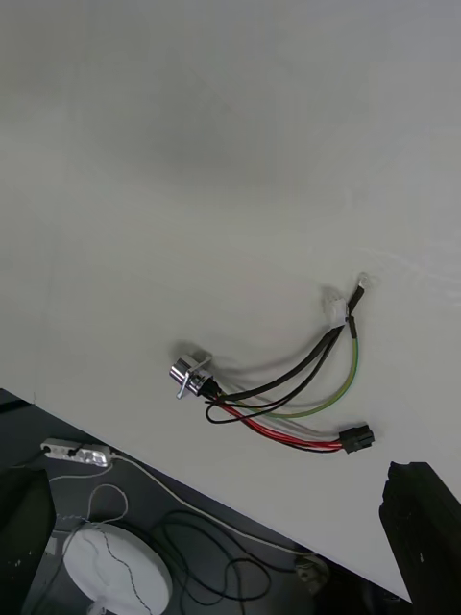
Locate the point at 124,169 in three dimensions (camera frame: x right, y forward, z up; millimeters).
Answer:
(-75, 273, 99)

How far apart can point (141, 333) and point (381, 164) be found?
217mm

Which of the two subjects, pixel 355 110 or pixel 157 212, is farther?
pixel 157 212

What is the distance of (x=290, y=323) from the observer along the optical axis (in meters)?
0.276

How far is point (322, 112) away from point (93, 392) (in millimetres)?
297

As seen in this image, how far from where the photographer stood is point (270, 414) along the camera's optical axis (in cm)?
30.6

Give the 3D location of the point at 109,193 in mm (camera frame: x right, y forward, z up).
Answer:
(-89, 283, 85)

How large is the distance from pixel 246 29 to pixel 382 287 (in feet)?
0.594

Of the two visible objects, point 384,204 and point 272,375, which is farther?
point 272,375

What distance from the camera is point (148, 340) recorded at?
0.316 m

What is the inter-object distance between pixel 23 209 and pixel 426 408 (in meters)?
0.349

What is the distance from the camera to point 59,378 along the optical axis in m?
0.358

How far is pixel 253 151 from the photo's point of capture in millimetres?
245

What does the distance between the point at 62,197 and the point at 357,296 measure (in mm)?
235

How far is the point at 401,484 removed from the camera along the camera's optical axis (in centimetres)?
9.7

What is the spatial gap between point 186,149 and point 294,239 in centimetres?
9.6

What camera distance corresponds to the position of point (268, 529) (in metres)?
0.350

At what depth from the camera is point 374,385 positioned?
0.896ft

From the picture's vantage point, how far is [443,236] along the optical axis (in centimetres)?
23.0

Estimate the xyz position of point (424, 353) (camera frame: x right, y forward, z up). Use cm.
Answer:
(13.4, 25.5, -3.2)
